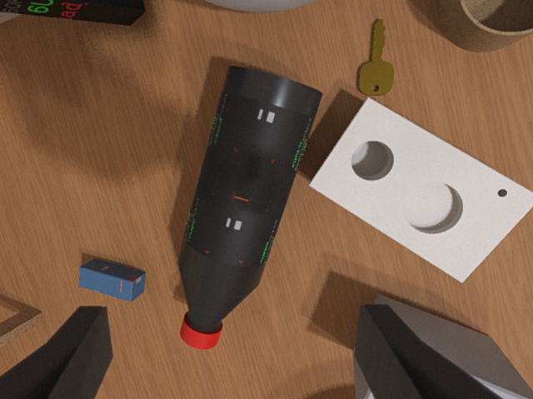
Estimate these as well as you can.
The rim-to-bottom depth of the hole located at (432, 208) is 0.8 centimeters.
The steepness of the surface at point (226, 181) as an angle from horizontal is 8°.
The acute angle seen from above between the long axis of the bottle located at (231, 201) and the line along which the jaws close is 73°.
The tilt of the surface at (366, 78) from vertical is 90°.
